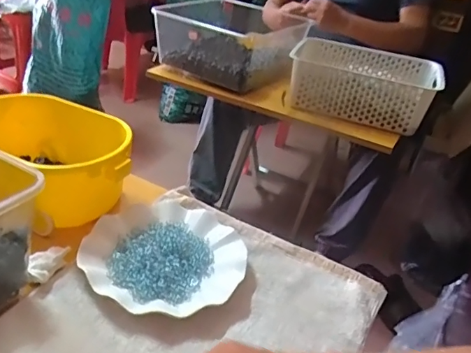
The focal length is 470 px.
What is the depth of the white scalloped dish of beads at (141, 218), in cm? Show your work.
Edges: (76, 257), (247, 257)
Physical size ≈ 20.1 cm
Apparent size = 247 - 76 = 171 px
Depth = focal length × physical size / apparent size = 470 × 20.1 / 171 = 55.2 cm
